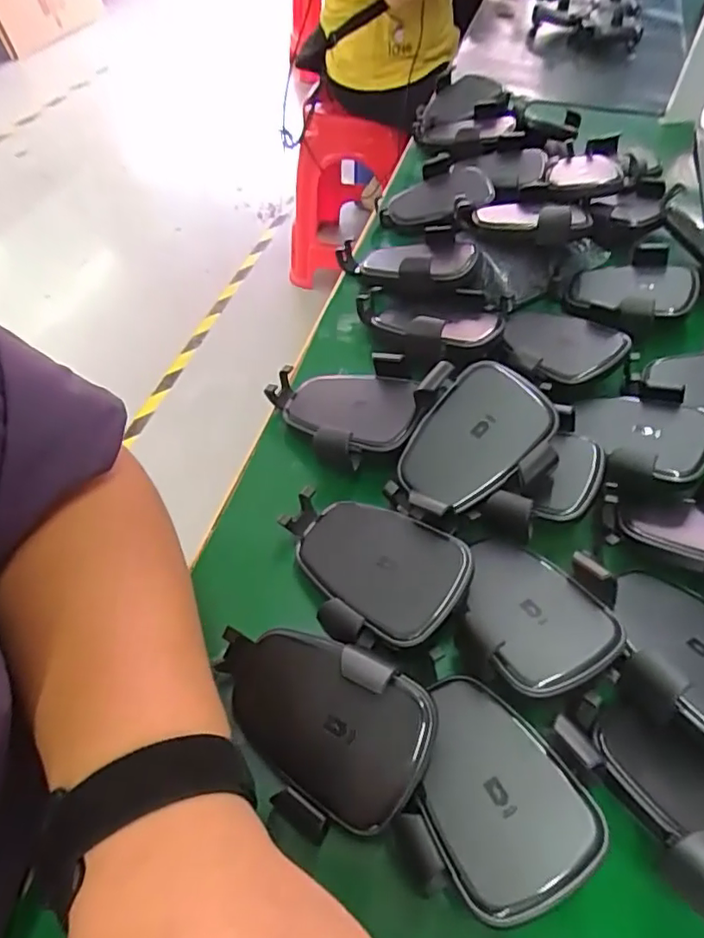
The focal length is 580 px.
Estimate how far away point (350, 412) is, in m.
0.396
